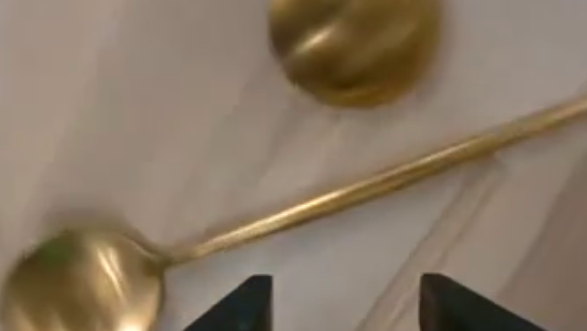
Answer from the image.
Pointing the fingers straight at the gold spoon seen at [356, 0] calls for a shift of 0.006 m right and 0.053 m up.
Along where the gripper points, the separation between its tips and the gold spoon seen at [356, 0] is 0.074 m.
From the fingertips, the distance to the gold utensil seen at [84, 285] comes to 0.116 m.
